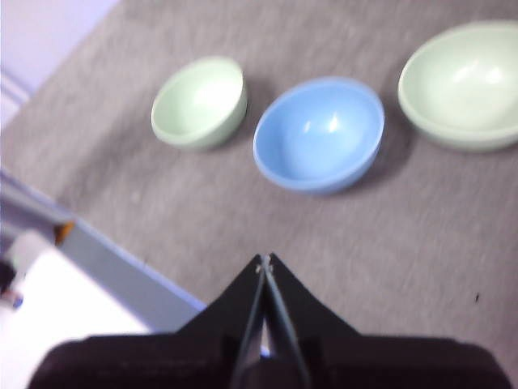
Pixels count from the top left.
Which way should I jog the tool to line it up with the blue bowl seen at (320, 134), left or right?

Right.

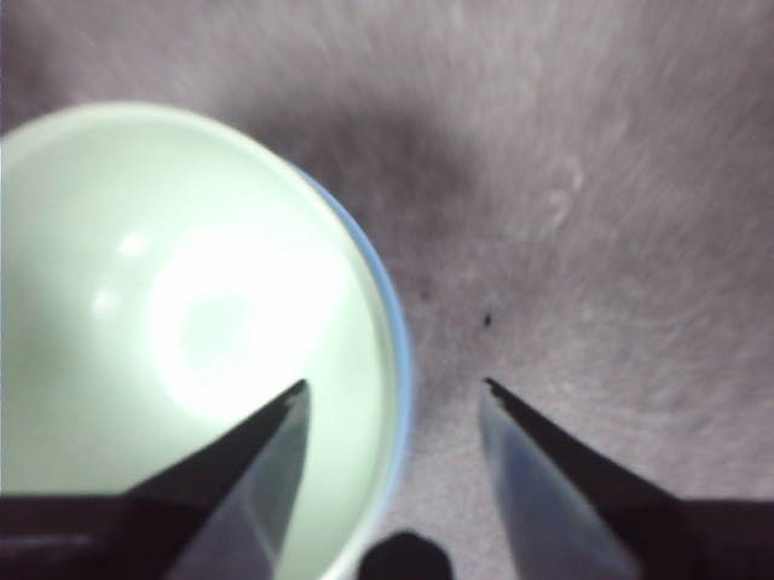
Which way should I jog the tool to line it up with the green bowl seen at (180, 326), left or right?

Left.

